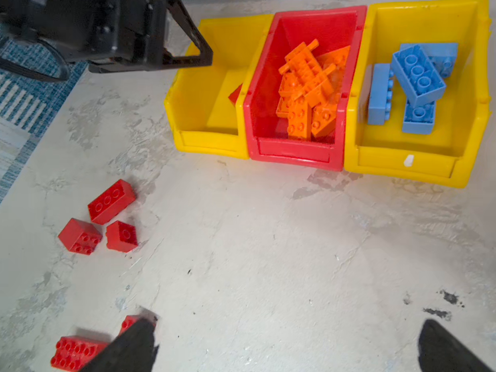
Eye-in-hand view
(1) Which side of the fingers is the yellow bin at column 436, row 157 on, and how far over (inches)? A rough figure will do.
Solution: Just about 6 inches to the right.
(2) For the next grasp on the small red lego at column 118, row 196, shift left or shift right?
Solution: It's left for the small red lego at column 118, row 196.
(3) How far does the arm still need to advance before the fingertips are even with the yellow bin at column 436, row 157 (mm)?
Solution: Roughly 185 millimeters.
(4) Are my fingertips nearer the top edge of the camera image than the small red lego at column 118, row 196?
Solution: No.
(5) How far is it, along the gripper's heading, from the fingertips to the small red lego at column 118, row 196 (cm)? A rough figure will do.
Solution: 29 centimeters in the pointing direction.
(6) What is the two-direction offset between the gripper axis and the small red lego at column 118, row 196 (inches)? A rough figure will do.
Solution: Move 10 inches to the left and 4 inches down.
